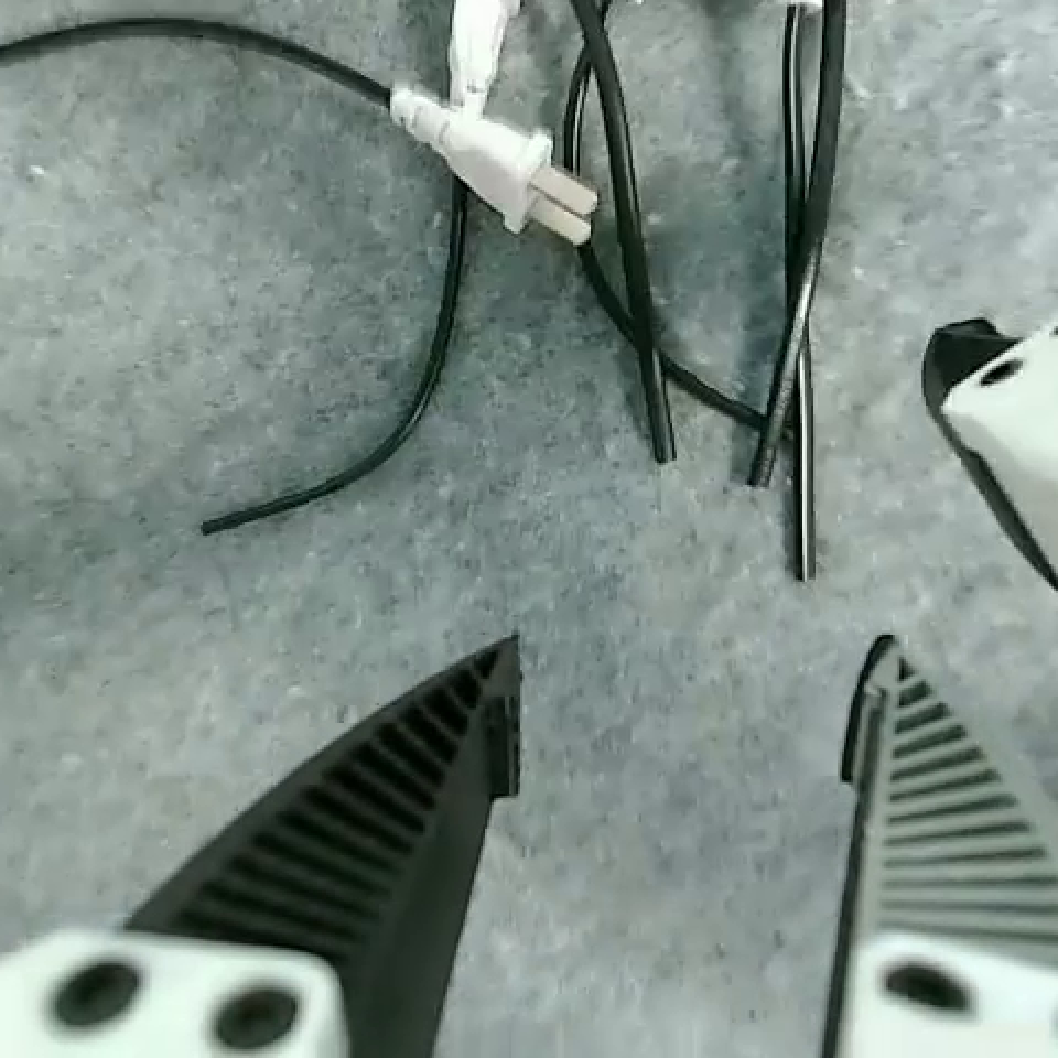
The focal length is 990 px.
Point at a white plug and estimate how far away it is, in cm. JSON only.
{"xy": [499, 159], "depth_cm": 21.6}
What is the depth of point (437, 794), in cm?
10.3
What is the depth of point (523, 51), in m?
0.237
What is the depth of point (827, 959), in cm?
25.9
